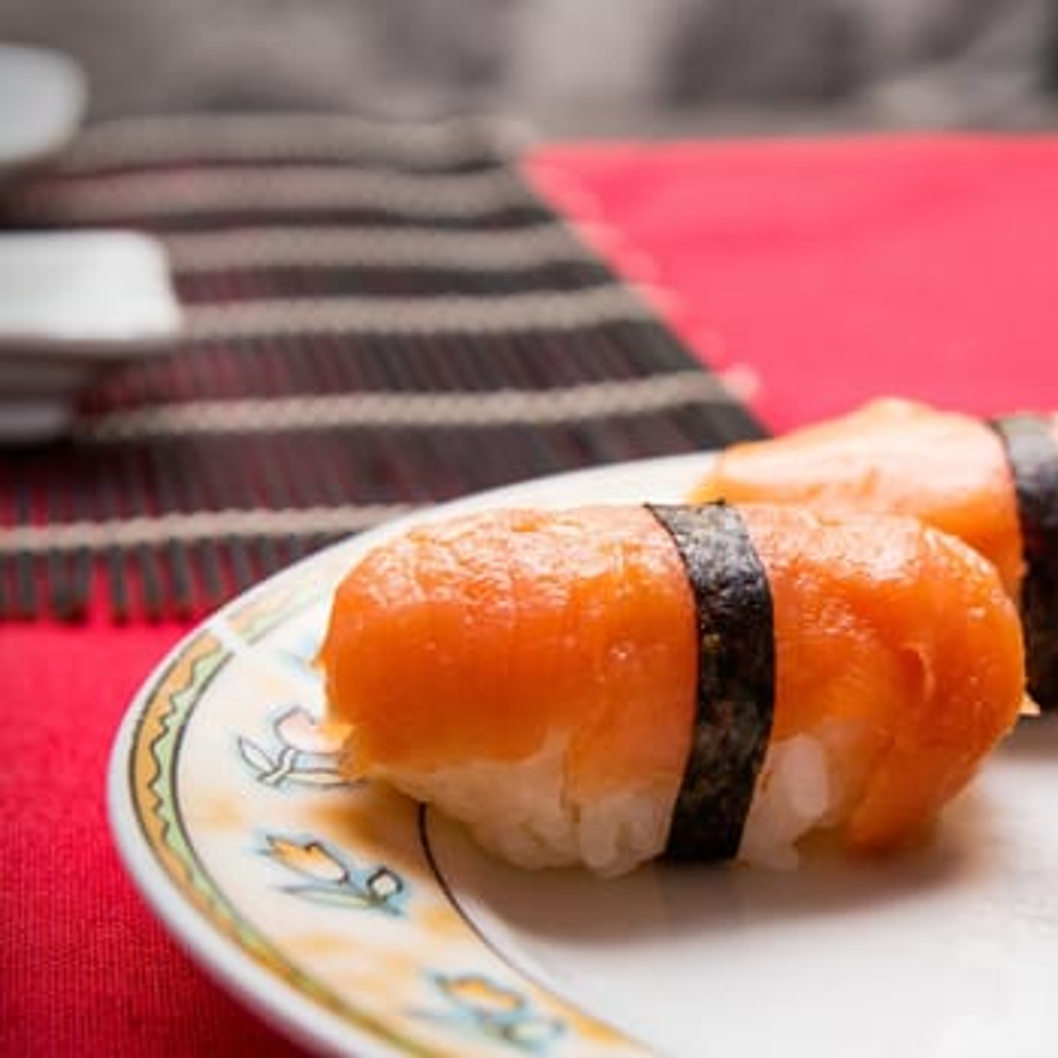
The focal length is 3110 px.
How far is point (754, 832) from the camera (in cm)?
28.6
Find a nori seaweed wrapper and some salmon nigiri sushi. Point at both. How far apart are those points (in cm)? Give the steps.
Nori seaweed wrapper: at (723, 678), depth ≈ 27.9 cm
Salmon nigiri sushi: at (672, 681), depth ≈ 27.9 cm
Offset across the image ≈ 0.5 cm
Depth offset = 27.9 - 27.9 = 0.0 cm
Total distance = √(offset across the image² + depth offset²) = √(0.5² + 0.0²) = 0.5 cm
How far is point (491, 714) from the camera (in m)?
0.272
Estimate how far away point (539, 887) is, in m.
0.280
